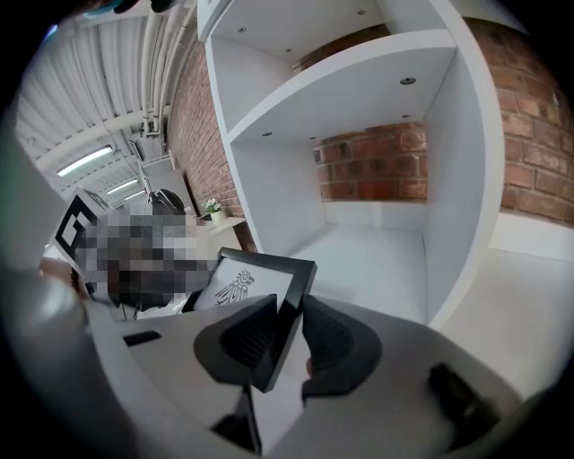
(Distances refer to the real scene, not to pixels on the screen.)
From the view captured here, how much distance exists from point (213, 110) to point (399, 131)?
1016mm

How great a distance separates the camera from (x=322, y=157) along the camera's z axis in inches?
15.85

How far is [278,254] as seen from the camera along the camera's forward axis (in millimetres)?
275

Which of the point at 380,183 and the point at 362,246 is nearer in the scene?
the point at 362,246

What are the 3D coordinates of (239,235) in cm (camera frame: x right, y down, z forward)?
(-41.4, 6.4, 107.8)

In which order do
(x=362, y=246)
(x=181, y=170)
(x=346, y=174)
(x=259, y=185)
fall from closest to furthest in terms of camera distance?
1. (x=259, y=185)
2. (x=362, y=246)
3. (x=346, y=174)
4. (x=181, y=170)

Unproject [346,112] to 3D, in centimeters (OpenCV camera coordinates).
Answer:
(7.6, -15.3, 14.0)

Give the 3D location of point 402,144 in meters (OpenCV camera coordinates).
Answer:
(0.278, -0.204, 0.245)

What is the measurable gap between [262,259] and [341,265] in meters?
0.15

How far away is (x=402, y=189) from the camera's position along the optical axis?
291 millimetres

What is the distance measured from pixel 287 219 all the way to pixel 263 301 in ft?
0.66

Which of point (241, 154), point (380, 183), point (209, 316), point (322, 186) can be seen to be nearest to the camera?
point (209, 316)

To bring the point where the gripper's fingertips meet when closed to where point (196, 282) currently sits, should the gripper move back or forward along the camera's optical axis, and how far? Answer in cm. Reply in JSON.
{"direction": "forward", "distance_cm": 3.7}

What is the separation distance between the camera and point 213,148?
83.2cm

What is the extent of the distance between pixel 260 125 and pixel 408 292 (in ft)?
0.94

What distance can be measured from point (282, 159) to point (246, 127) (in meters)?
0.12

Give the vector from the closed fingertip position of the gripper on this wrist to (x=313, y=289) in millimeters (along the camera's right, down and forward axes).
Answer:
(43, 40, 86)

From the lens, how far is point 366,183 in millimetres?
350

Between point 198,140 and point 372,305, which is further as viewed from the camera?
point 198,140

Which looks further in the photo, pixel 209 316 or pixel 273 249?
pixel 273 249

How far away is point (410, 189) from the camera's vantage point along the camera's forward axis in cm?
27.7

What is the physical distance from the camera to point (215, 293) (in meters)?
0.14

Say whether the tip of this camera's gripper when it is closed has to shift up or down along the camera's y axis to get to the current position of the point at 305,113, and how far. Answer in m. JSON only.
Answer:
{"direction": "up", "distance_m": 0.189}

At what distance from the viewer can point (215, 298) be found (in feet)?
0.45

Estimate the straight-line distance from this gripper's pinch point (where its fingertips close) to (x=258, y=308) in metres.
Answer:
0.03

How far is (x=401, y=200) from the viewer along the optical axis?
0.991 feet

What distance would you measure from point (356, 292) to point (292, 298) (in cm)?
10.8
